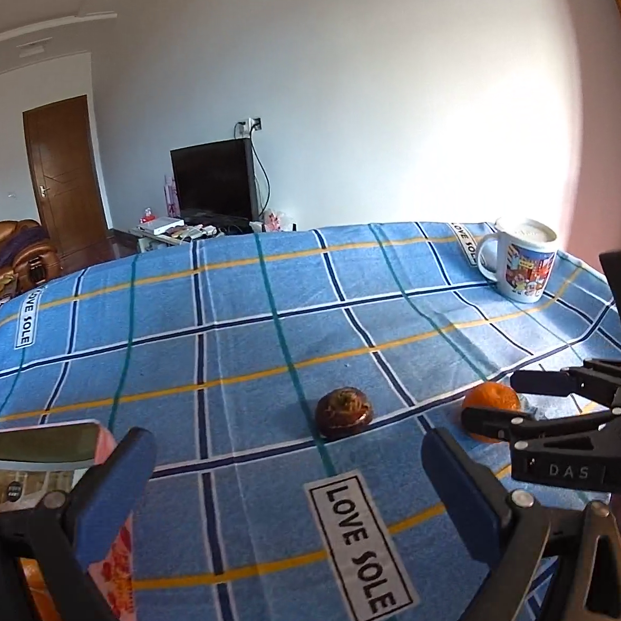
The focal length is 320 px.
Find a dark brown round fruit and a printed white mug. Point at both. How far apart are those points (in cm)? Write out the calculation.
Dark brown round fruit: pixel (345, 413), depth ≈ 20.6 cm
Printed white mug: pixel (521, 265), depth ≈ 32.1 cm
Gap in the image plane ≈ 29.3 cm
Depth gap = 32.1 - 20.6 = 11.5 cm
Total distance = √(gap in the image plane² + depth gap²) = √(29.3² + 11.5²) = 31.5 cm
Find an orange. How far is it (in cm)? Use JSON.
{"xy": [495, 395], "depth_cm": 18.5}
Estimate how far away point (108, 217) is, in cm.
361.9
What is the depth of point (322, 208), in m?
1.417
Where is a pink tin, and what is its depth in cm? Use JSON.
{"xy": [34, 453], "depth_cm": 17.8}
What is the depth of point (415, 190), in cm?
107.2
